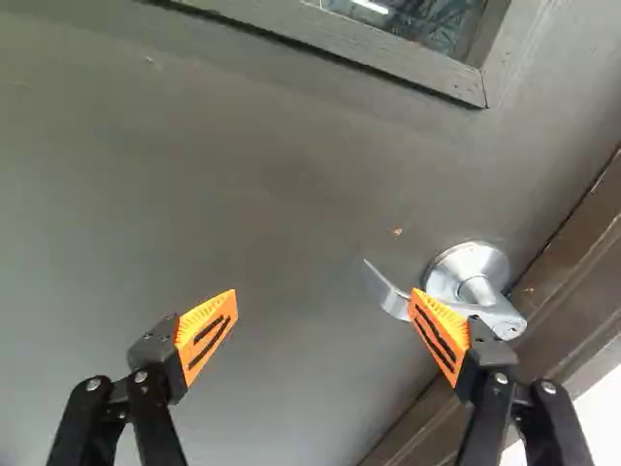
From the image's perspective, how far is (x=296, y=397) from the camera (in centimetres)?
35.2

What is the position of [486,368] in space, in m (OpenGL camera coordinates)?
(0.080, -0.059, -0.109)

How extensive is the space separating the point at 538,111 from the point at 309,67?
7.13 inches

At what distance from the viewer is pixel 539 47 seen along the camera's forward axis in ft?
0.515

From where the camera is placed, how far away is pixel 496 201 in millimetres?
211

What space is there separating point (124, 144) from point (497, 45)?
0.284m

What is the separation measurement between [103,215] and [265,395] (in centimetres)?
31.2

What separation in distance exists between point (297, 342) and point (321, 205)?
0.182 metres

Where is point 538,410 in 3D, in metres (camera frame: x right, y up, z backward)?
(0.094, -0.071, -0.096)

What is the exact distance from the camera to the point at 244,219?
0.216 metres

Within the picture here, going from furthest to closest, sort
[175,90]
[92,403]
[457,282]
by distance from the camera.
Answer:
[457,282], [175,90], [92,403]

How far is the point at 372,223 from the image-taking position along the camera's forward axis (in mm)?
220

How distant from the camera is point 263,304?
26.4 cm

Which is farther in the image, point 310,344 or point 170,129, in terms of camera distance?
point 310,344

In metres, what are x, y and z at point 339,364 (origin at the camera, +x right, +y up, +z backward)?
(0.028, -0.165, -0.317)

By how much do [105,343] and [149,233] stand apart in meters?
0.188

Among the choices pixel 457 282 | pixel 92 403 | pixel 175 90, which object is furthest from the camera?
pixel 457 282

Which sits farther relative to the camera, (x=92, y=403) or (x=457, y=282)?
(x=457, y=282)

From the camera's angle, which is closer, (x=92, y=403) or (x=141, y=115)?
(x=92, y=403)

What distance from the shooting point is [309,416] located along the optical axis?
1.247ft

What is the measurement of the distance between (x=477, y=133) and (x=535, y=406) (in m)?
0.185

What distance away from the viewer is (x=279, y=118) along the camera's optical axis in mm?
178

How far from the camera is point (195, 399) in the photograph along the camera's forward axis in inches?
13.61
